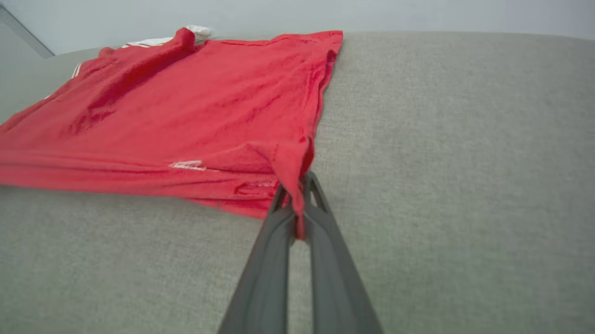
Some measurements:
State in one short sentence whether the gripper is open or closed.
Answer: The gripper is closed, or nearly so, pinching the cloth.
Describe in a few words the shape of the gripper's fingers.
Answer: Long, narrow and tapering
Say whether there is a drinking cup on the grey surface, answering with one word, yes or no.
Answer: No
the garment seen at (x=186, y=101) further than 10 centimetres from cam
True or false?
Answer: true
